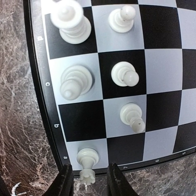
What move in the plane perpendicular to the gripper's axis makes the tool tip face the cream-white rook @ <86, 161> head-on?
left by 0.003 m, up by 0.003 m
How much farther forward along the approach axis is the cream-white rook @ <86, 161> than the fingertips?
0.006 m
